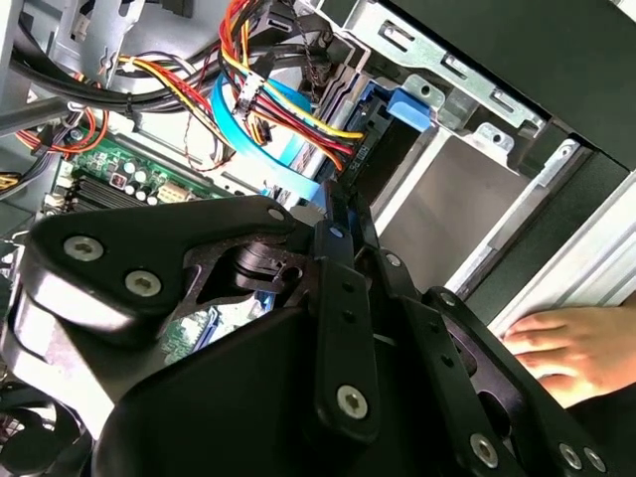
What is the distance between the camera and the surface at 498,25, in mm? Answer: 124mm
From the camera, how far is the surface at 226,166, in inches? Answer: 11.9in
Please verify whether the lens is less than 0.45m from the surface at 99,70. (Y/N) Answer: Y
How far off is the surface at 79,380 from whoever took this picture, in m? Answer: 0.067m
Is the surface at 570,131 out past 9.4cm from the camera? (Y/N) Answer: Y
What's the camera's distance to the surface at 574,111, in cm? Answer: 13.7cm
